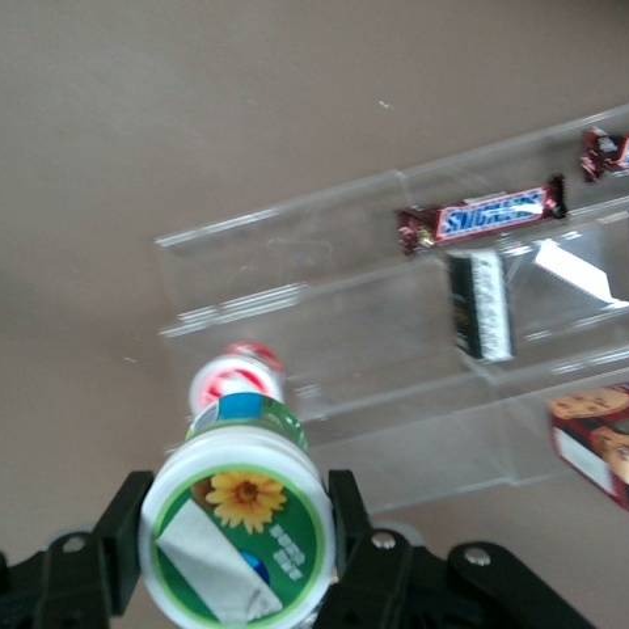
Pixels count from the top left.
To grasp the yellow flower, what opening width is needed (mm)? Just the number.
17
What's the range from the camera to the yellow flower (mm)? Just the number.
133
